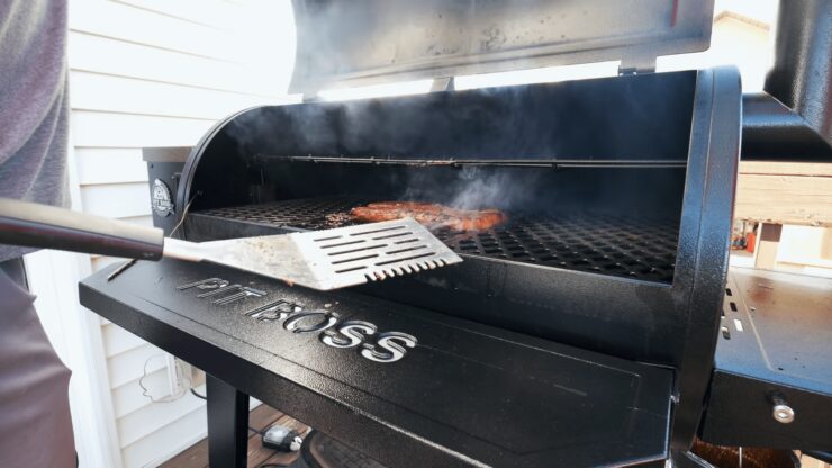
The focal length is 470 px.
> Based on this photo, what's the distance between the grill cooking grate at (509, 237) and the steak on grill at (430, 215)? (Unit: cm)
16.7 cm
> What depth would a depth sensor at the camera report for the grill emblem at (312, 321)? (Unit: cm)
56.4 cm
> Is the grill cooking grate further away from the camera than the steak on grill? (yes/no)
no
